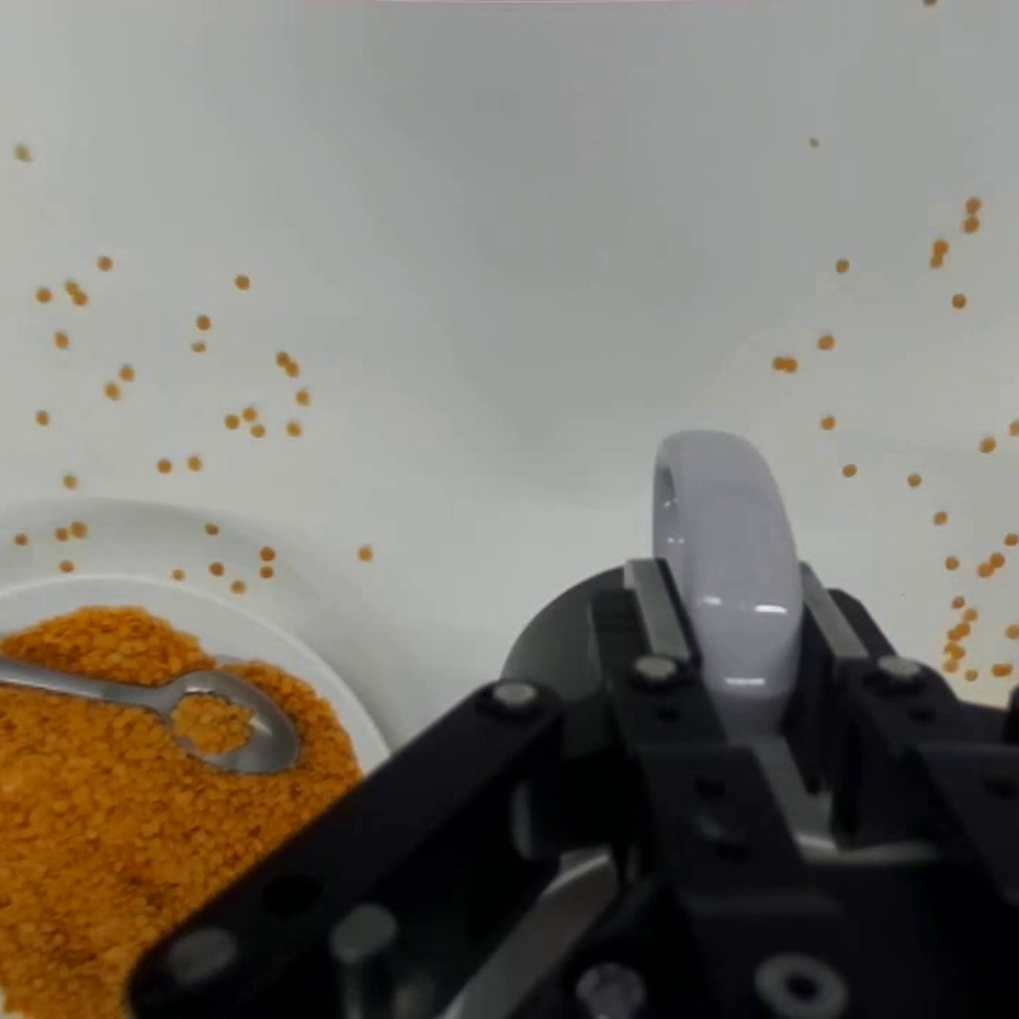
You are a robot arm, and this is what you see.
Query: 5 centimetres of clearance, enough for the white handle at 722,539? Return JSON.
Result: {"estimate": true}
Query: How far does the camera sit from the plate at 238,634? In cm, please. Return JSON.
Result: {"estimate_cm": 31.3}
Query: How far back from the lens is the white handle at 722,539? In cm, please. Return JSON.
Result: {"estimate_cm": 15.0}
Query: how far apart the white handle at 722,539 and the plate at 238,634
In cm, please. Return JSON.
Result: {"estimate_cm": 20.8}
